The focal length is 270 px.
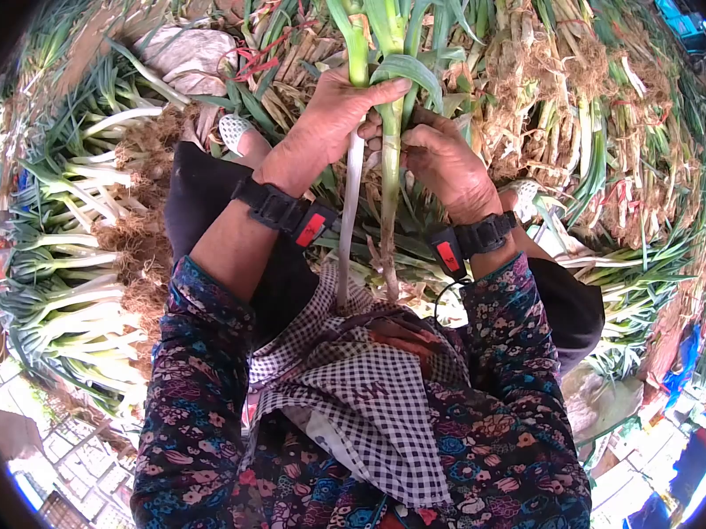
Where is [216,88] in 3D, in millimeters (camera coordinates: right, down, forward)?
(-404, -506, 589)

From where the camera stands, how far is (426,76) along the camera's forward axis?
0.211 m

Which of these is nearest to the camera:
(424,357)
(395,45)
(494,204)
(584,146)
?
(395,45)

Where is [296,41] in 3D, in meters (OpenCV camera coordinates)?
(-0.169, -0.632, 0.563)

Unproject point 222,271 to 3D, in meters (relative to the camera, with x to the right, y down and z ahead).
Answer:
(-0.125, 0.007, 0.237)

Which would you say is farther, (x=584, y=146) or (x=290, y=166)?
(x=584, y=146)

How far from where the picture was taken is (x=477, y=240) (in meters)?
0.277

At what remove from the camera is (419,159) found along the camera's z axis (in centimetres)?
29.7

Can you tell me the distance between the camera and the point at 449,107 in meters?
0.480

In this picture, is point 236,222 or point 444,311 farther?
point 444,311

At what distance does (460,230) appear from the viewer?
0.291 meters

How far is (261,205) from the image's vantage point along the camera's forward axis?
0.230m

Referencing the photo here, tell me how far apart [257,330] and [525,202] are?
76.9cm

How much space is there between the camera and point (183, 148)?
0.261 metres

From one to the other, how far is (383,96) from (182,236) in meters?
0.261

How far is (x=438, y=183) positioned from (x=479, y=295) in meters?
0.142

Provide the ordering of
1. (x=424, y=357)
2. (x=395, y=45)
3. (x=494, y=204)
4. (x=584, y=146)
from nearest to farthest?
(x=395, y=45) → (x=494, y=204) → (x=424, y=357) → (x=584, y=146)

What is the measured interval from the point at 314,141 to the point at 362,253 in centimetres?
47.1

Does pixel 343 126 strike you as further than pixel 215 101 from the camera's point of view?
No

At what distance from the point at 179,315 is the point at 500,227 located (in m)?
0.350

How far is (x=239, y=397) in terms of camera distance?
26.7 centimetres

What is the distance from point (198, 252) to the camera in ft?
0.785

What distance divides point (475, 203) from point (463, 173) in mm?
37
